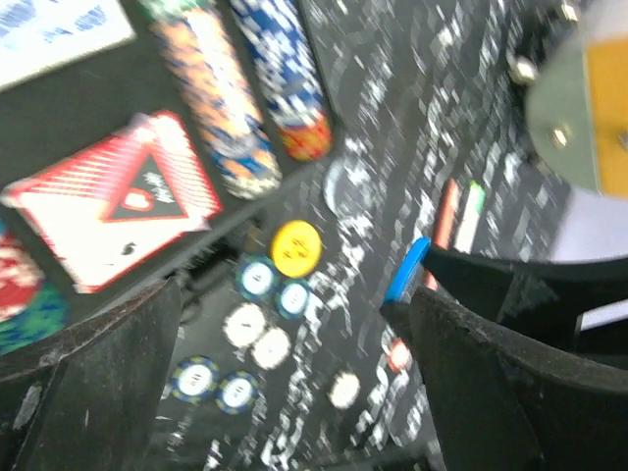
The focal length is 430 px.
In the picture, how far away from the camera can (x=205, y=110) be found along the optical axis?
241 mm

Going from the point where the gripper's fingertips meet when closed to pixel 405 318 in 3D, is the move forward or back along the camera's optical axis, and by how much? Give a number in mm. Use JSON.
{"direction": "forward", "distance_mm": 71}

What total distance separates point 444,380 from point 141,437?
8.4cm

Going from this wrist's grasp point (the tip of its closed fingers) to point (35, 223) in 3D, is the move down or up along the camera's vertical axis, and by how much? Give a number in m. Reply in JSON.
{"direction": "up", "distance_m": 0.025}

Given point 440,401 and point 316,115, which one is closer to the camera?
point 440,401

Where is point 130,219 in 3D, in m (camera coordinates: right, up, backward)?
(-0.100, 0.009, -0.227)

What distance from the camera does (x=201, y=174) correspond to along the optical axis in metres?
0.252

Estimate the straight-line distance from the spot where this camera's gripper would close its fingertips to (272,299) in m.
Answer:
0.239

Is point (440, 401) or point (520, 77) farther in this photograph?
point (520, 77)

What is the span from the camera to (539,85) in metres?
0.512

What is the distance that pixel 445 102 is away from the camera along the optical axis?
477 mm

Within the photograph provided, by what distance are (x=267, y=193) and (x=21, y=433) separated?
23.6 centimetres

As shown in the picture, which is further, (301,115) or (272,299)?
(272,299)

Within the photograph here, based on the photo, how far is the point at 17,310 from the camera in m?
0.200

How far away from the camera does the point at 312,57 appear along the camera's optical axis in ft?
0.951

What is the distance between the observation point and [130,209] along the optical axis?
0.225 meters

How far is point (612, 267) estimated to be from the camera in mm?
221

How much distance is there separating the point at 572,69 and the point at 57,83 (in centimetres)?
50.2

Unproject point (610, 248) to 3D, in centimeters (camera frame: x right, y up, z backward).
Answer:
(51.6, -2.3, -74.9)

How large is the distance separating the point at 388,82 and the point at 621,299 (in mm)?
280

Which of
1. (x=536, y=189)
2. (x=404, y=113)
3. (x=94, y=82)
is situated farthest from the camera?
(x=536, y=189)

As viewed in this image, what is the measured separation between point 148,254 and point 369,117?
0.257 m

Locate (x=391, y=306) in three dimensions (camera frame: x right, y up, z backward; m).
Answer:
(0.040, -0.038, -0.225)

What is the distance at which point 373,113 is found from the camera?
1.346 feet

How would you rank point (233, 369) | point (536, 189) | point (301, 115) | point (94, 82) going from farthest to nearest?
point (536, 189) > point (233, 369) > point (301, 115) > point (94, 82)

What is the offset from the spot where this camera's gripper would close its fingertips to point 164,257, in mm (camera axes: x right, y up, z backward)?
(-83, 6, -106)
